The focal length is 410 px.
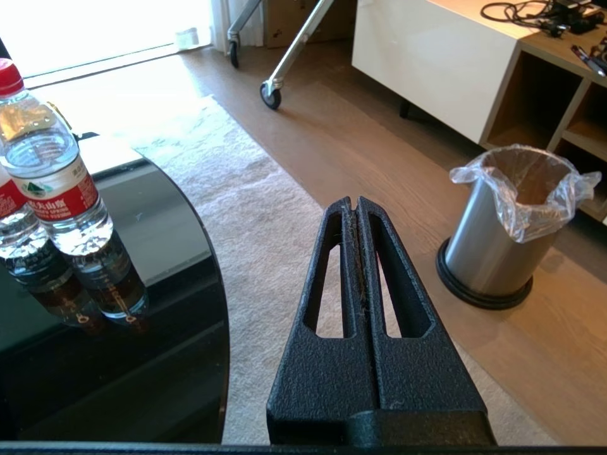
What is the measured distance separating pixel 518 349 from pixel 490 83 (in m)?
0.689

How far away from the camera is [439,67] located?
122.2cm

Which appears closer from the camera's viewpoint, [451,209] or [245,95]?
[451,209]

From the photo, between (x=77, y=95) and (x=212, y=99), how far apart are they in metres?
0.521

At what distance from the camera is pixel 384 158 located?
1.352m

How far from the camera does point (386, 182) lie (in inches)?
49.96

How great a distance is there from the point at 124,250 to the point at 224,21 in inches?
65.84

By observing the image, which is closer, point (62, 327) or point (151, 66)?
point (62, 327)

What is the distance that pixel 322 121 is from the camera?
1510mm

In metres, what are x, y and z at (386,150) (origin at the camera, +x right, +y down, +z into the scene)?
(0.281, -0.259, 1.386)

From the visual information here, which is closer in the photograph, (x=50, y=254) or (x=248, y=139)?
(x=50, y=254)

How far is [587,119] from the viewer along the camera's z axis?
3.204ft

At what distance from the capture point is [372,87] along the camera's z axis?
1686 millimetres

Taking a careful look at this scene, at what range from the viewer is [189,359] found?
1.260 feet

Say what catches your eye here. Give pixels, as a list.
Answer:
- trash bin [501, 234]

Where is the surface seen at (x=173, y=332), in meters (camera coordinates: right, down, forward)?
(-0.126, 0.102, 0.403)

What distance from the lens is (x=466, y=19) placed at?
1.076m

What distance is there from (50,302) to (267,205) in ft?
2.560
